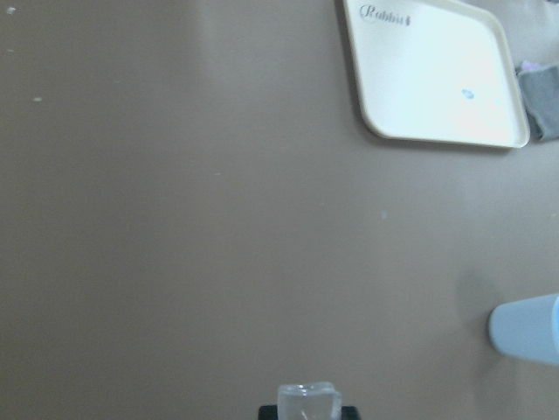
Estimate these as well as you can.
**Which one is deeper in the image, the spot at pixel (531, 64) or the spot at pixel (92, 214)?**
spot at pixel (531, 64)

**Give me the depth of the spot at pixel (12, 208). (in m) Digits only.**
0.291

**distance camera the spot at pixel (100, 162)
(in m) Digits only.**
0.327

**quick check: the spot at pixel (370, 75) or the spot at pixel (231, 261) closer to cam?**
spot at pixel (231, 261)

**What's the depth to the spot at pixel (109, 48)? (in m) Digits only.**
0.351

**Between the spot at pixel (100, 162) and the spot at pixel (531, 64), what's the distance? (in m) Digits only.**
0.708

